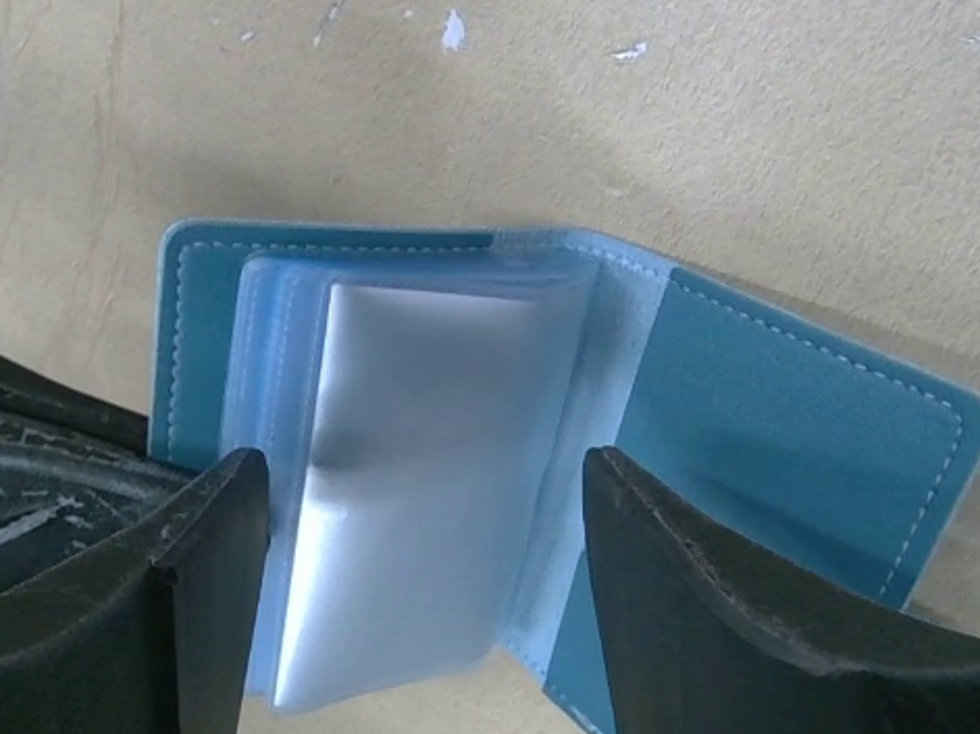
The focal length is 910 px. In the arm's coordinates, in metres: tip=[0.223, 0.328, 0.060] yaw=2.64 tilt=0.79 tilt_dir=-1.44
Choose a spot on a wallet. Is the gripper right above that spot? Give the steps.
Wallet: pixel (425, 358)
Spot straight below the gripper: (484, 427)
Offset right in the image ≈ -0.006 m
Offset up in the image ≈ 0.015 m
Image right, in the arm's axes = (cos(yaw), sin(yaw)) = (cos(2.64), sin(2.64)) = (-0.877, 0.481)
Image up, in the arm's axes = (-sin(yaw), cos(yaw)) = (-0.481, -0.877)
Move = offset right × image right + offset up × image up = -0.006 × (-0.877, 0.481) + 0.015 × (-0.481, -0.877) = (-0.002, -0.016) m
Goal = tip + move = (0.223, 0.328) + (-0.002, -0.016) = (0.221, 0.312) m
Distance to move = √((-0.002)² + (-0.016)²) = 0.016 m
Lined up (within 0.02 m)? 0.016 < 0.02, so yes
